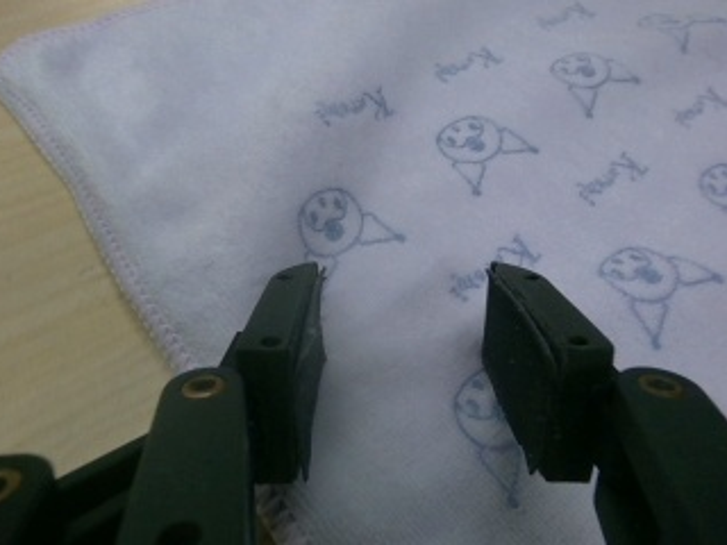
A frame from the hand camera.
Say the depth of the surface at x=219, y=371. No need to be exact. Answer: 72 mm.
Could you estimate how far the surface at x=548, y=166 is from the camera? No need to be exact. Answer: 163 mm.
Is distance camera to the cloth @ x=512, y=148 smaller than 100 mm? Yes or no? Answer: No.
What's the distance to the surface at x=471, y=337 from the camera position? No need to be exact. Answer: 111 mm.
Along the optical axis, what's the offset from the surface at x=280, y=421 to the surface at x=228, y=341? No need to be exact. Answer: 22 mm.
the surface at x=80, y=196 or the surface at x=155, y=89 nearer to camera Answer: The surface at x=80, y=196.
